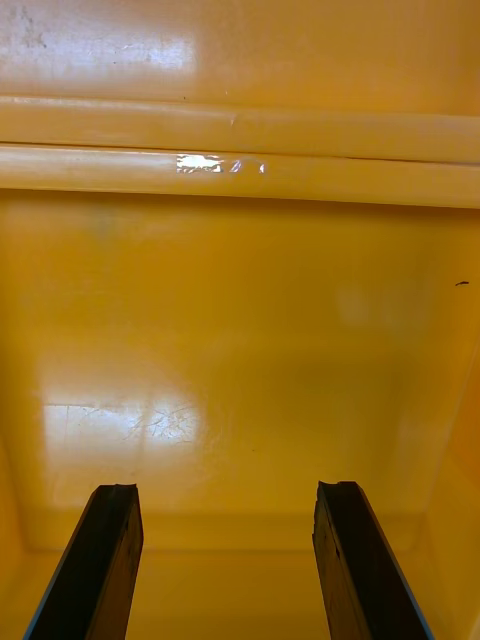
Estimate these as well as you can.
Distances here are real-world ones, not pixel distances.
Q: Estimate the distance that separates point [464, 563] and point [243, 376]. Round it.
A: 19 centimetres
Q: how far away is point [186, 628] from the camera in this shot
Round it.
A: 27 centimetres
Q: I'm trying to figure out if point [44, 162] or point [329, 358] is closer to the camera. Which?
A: point [44, 162]
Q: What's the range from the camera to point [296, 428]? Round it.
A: 26 centimetres
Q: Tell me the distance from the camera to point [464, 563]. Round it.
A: 25 centimetres
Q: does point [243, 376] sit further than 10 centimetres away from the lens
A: yes
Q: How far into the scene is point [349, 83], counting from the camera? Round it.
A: 19 centimetres
